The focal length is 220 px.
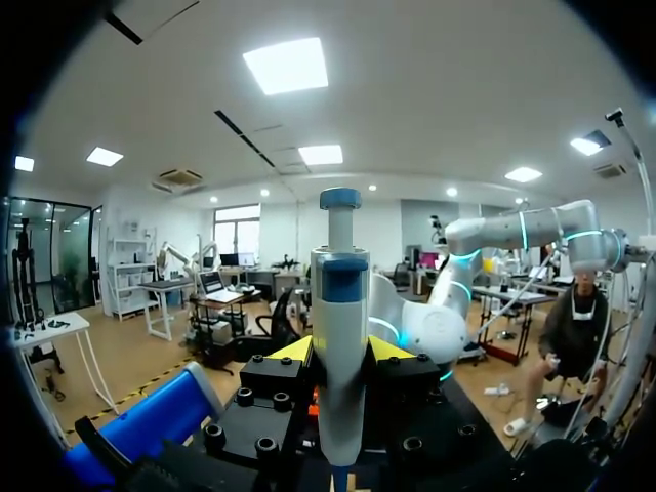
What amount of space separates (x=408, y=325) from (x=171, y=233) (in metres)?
5.709

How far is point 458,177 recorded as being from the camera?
365.2 centimetres

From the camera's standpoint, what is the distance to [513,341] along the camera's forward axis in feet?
6.747

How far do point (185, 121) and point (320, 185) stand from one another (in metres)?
2.994

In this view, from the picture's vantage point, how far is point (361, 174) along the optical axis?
3712 millimetres

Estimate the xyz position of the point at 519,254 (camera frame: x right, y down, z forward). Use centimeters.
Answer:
(414.7, -4.3, 375.0)

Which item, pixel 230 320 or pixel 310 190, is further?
pixel 310 190

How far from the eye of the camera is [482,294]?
2116 millimetres

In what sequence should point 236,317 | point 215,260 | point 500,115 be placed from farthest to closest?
point 215,260, point 236,317, point 500,115

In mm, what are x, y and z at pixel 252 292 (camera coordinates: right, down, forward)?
(-909, 381, 2152)

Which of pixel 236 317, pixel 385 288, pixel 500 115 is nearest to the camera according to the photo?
pixel 385 288

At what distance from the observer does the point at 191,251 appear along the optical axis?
4.902m

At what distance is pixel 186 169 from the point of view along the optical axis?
2.793m

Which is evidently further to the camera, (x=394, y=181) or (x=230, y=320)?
(x=394, y=181)

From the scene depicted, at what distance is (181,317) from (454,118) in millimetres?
5129

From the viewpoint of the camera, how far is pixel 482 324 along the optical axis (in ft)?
6.932

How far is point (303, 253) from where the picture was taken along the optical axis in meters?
5.367

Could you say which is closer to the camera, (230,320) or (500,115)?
(500,115)

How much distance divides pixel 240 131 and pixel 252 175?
162.3 centimetres

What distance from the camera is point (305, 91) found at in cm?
156.3

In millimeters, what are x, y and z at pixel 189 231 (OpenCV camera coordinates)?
(-4049, -688, 4853)

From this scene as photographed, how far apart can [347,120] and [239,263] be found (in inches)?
184.28

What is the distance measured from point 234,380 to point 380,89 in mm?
2993
